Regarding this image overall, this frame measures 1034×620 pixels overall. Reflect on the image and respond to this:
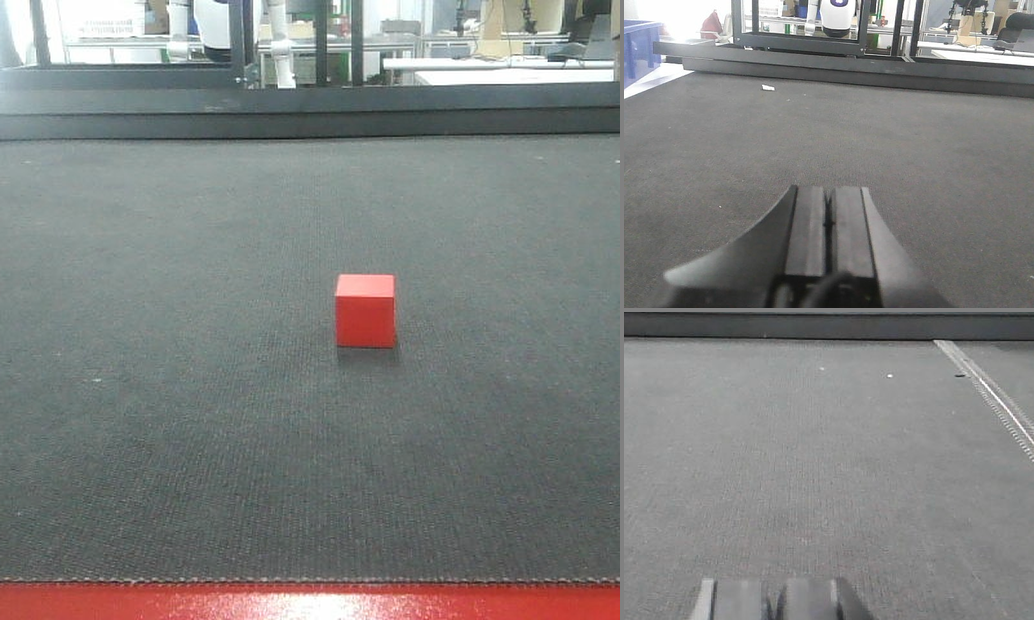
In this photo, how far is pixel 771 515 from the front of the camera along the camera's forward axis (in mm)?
430

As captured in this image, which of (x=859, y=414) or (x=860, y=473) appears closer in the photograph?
(x=860, y=473)

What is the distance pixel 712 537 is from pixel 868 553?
0.351ft

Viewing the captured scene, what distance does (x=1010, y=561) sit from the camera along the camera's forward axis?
38.4 centimetres

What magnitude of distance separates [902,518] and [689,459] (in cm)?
20.4

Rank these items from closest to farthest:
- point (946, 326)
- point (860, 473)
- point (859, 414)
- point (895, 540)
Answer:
point (895, 540), point (860, 473), point (859, 414), point (946, 326)

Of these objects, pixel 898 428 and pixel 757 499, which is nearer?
pixel 757 499

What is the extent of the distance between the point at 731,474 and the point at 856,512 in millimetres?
122

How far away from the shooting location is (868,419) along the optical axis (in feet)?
2.053

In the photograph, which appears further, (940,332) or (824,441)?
(940,332)

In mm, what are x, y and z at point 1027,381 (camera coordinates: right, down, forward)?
(248, -107, 763)

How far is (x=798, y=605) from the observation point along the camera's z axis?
0.102m

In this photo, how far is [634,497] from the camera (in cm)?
44.4

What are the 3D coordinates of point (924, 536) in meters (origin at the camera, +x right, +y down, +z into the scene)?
(0.065, 0.049, 0.408)

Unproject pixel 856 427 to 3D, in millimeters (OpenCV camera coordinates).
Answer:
(29, -40, 604)

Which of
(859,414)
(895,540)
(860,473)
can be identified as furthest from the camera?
(859,414)

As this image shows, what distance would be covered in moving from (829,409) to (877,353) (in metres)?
0.254

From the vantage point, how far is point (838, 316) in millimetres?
934

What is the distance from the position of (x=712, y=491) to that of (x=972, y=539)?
0.200m

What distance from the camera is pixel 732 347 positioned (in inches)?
34.99

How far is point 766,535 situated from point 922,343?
2.030ft

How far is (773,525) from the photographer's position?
415mm

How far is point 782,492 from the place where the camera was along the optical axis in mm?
466
